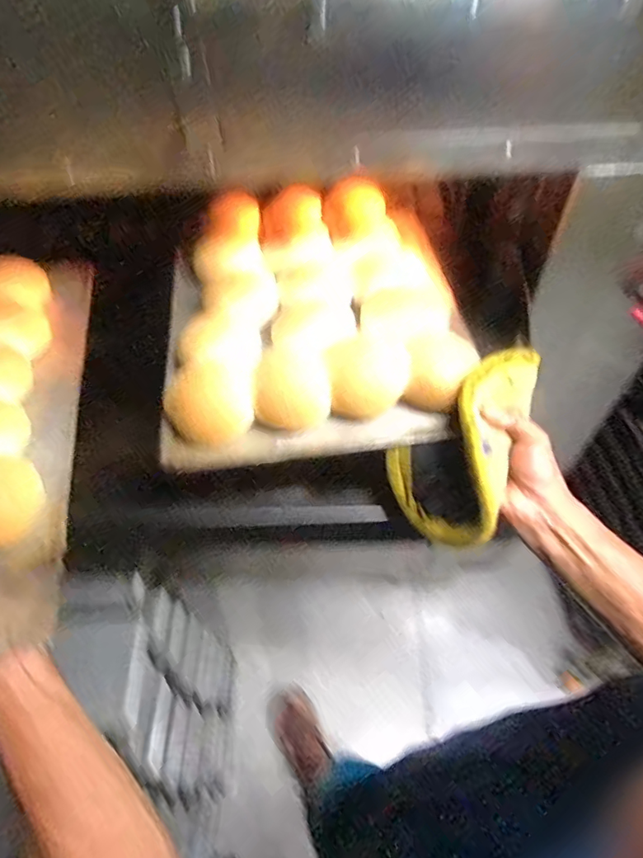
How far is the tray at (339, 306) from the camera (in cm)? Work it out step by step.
Edges: (168, 356), (479, 356)
Real span ~ 35.6 cm
Span in pixels = 479 - 168 = 311 px
Focal length ~ 500 px
Distance from the camera = focal length * real span / span in pixels = 500 * 35.6 / 311 = 57.2 cm
